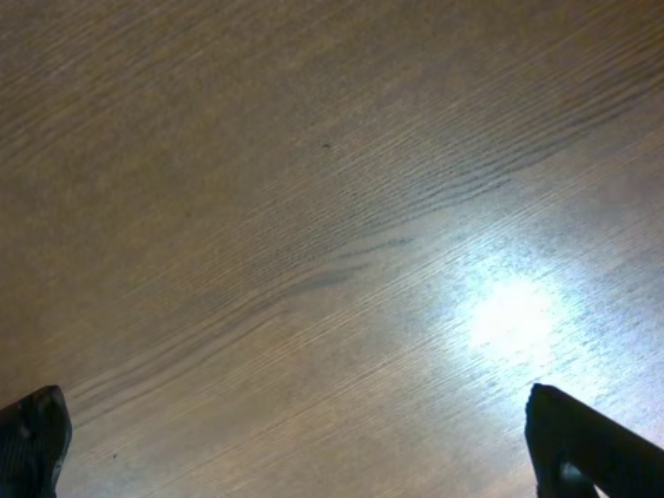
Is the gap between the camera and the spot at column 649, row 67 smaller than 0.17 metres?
no

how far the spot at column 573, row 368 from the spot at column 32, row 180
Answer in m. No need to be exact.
0.40 metres or so.

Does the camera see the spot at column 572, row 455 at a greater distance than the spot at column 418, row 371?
no

